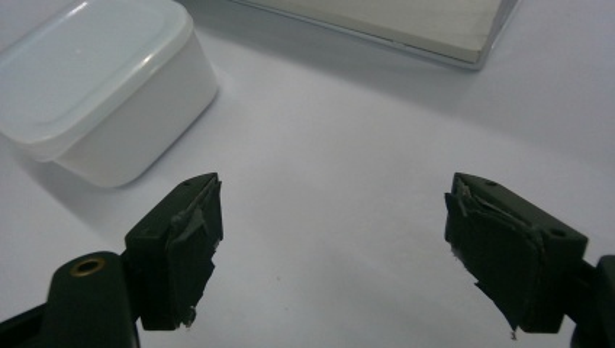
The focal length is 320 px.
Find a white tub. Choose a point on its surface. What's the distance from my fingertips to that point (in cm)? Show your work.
Where the fingertips would meet: at (331, 192), depth: about 11.2 cm
White tub: at (108, 79), depth: about 17.4 cm
Forward = object depth - fingertip depth = 17.4 - 11.2 = 6.2 cm
Right of the fingertips: about -11.9 cm
Down from the fingertips: about -5.9 cm
Total distance = sqrt(forward^2 + right^2 + down^2) = sqrt(6.2^2 + (-11.9)^2 + (-5.9)^2) = 14.7 cm
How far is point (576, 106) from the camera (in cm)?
19.1
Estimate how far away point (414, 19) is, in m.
0.229
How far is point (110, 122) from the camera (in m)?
0.176
